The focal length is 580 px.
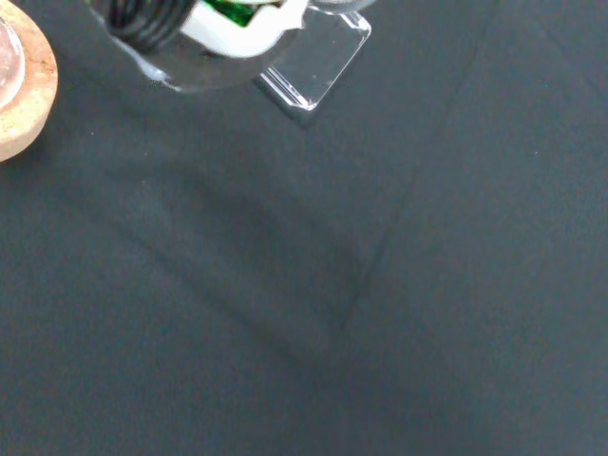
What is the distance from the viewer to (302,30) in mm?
393

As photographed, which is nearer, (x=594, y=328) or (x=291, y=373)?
(x=291, y=373)

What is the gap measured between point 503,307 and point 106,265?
0.293 m

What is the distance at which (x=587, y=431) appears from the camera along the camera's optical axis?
46.1 centimetres

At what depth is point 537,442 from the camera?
429 millimetres

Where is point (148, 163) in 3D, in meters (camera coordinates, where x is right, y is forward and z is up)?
(-0.086, 0.318, 0.036)

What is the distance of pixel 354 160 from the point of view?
39.5cm

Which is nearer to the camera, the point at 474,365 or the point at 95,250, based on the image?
the point at 95,250

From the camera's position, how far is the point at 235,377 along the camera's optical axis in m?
0.318

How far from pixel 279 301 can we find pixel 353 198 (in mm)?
92

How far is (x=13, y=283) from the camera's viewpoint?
0.271 metres

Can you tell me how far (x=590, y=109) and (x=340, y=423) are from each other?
404mm

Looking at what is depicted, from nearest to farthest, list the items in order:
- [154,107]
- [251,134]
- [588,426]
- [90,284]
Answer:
1. [90,284]
2. [154,107]
3. [251,134]
4. [588,426]

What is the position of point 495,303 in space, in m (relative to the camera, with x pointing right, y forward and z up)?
(0.141, 0.438, -0.056)

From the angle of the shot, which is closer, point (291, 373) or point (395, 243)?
point (291, 373)

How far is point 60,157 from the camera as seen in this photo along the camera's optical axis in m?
0.294

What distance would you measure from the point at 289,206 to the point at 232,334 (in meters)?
0.087

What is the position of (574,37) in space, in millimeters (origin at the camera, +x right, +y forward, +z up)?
(262, 574, 188)

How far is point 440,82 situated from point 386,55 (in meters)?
0.054

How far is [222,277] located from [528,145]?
12.19 inches

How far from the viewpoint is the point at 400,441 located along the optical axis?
1.200 feet

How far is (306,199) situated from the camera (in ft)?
1.205

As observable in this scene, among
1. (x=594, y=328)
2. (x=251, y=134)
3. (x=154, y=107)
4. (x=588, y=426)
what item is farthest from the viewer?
(x=594, y=328)
